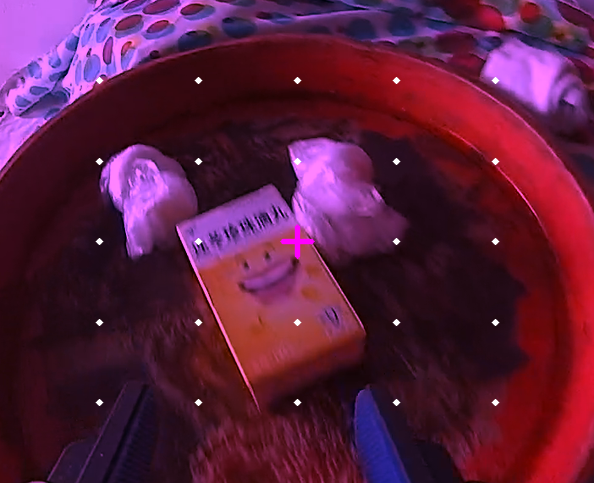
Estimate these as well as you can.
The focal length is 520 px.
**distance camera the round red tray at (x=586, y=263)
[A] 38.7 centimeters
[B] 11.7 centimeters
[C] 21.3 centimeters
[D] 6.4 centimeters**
C

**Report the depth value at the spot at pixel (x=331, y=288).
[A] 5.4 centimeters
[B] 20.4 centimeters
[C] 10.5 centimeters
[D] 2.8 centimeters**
B

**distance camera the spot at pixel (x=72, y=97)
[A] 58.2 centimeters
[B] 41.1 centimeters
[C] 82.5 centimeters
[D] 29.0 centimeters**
B

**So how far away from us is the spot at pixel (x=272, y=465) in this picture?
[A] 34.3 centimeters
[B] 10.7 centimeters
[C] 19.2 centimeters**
C

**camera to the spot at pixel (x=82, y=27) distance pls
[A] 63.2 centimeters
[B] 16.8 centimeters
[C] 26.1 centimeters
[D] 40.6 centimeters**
D

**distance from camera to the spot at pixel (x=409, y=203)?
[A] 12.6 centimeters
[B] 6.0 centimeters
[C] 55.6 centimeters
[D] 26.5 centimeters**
D

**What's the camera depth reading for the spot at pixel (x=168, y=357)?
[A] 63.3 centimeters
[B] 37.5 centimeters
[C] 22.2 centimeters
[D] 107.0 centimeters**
C

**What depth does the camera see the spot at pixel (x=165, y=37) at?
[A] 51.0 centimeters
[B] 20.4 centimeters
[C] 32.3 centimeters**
C

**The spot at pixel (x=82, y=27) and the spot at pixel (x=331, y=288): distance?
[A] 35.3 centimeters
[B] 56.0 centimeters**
A

